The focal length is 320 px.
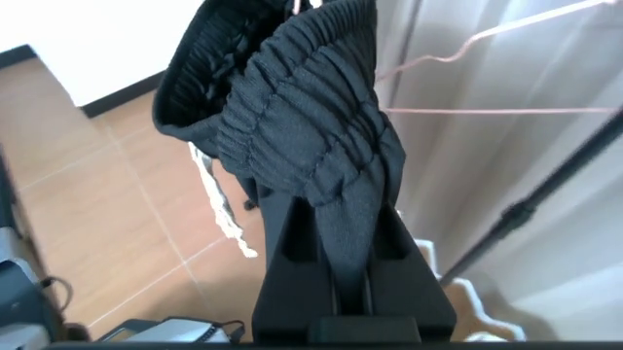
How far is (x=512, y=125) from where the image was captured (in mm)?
727

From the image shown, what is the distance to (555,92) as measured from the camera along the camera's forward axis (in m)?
0.592

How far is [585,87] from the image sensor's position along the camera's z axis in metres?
0.537

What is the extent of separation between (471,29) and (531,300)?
2.638 ft

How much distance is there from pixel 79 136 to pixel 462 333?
2029 mm

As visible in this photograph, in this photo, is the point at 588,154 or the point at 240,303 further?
the point at 240,303

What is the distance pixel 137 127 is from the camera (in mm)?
1704

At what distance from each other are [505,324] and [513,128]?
0.778m

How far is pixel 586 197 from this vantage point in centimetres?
67.5

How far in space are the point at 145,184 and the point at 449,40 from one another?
55.19 inches

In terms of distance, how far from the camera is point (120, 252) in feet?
4.281

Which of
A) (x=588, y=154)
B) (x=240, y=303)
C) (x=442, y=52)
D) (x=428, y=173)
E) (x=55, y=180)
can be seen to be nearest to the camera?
(x=588, y=154)

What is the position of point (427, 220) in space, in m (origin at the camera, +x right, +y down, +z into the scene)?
(0.440, 0.165, 1.156)

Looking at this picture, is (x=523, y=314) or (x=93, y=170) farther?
(x=93, y=170)

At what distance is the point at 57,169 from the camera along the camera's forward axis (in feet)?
5.037

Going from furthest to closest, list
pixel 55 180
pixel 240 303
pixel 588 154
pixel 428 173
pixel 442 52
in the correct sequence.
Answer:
pixel 55 180 → pixel 240 303 → pixel 428 173 → pixel 442 52 → pixel 588 154

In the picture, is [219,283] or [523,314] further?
[219,283]

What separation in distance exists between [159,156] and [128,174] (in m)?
0.166

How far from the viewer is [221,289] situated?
1232mm

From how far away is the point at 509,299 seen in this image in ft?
3.308

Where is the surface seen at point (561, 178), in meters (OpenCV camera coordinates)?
(0.314, 0.004, 0.385)

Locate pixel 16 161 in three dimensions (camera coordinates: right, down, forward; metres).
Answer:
(-1.470, -0.069, 1.555)

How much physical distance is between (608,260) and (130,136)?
1.924 metres
